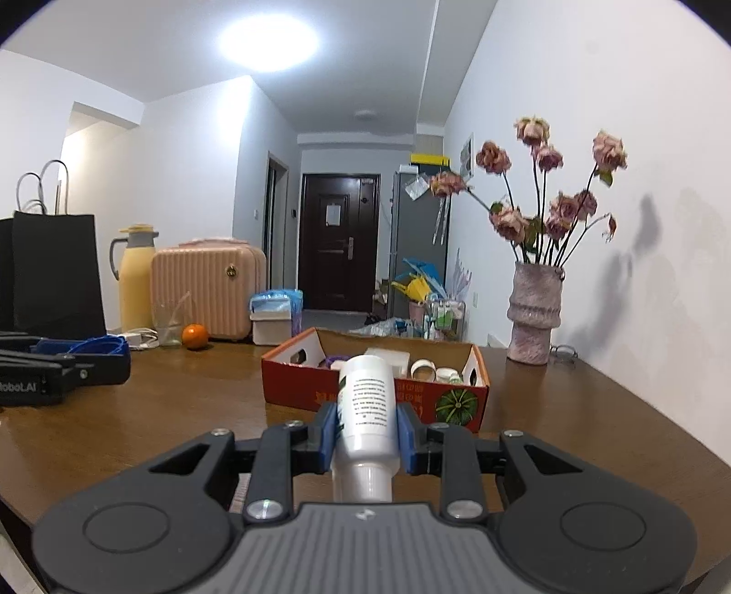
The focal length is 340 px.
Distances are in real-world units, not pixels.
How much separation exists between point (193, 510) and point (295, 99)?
4.208m

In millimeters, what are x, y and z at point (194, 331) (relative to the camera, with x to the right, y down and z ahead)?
(-404, 3, 727)

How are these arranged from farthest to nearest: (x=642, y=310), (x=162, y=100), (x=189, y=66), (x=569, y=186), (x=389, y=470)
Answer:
(x=162, y=100)
(x=189, y=66)
(x=569, y=186)
(x=642, y=310)
(x=389, y=470)

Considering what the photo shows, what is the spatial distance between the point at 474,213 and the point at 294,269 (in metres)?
3.350

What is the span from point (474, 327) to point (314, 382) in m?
1.783

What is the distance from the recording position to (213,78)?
2.434 m

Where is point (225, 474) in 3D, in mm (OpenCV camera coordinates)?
(-36, 37, 77)

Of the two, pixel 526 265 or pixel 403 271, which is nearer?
pixel 526 265

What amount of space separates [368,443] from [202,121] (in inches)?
143.54

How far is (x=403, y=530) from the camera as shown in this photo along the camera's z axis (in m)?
0.051

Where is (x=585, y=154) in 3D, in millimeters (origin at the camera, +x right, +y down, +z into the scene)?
(642, -518, 750)

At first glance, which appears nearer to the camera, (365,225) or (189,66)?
(189,66)

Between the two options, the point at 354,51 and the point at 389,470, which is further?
the point at 354,51

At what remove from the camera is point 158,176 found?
2723mm

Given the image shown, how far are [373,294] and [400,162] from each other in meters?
2.090

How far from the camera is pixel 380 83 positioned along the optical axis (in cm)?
278.7

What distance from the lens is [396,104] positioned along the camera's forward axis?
10.788ft

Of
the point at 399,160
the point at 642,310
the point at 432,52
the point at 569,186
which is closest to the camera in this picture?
the point at 642,310

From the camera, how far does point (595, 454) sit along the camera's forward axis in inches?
14.55

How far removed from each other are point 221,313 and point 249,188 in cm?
282.8

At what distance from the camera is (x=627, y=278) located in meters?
0.618

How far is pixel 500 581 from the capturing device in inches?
1.45

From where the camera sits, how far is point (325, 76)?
2665 millimetres
